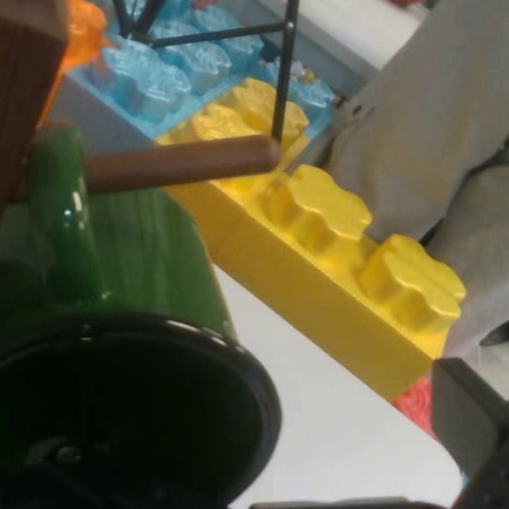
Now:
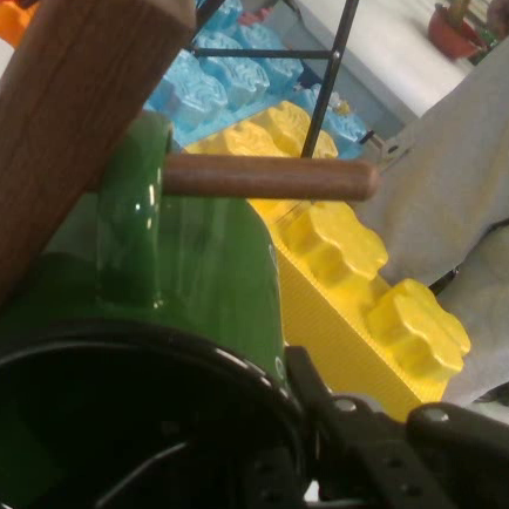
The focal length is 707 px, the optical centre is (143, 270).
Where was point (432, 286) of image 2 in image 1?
[421, 239]
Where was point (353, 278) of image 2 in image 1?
[340, 242]
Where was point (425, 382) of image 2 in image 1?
[425, 334]
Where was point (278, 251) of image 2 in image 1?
[262, 227]
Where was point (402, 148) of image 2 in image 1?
[366, 107]
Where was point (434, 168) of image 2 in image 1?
[403, 122]
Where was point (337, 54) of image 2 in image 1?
[290, 24]
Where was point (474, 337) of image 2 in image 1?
[468, 282]
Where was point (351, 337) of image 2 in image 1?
[346, 300]
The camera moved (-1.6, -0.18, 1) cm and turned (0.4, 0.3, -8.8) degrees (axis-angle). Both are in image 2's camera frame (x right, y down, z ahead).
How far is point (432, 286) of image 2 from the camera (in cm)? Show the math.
Match in image 1: (421, 239)
Lens distortion: small
Corrected for the turn = (421, 239) rotated by (-0.4, -0.3, 8.8) degrees = (418, 286)
Shift in x = 418 - 432 = -14 px
Pixels from centre = 418 - 143 = 275 px
Depth = (focal length · move right - pixels from centre · move ahead) / shift = (707 · (-1.6) - 275 · 1) / (-14) = (-1131.2 - 275) / (-14) = -1406.2 / (-14) = 100.4 cm
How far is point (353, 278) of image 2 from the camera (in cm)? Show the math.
Match in image 1: (340, 242)
Lens distortion: small
Corrected for the turn = (340, 242) rotated by (-0.4, -0.3, 8.8) degrees = (338, 277)
Shift in x = 338 - 353 = -15 px
Pixels from centre = 338 - 143 = 195 px
Depth = (focal length · move right - pixels from centre · move ahead) / shift = (707 · (-1.6) - 195 · 1) / (-15) = (-1131.2 - 195) / (-15) = -1326.2 / (-15) = 88.4 cm
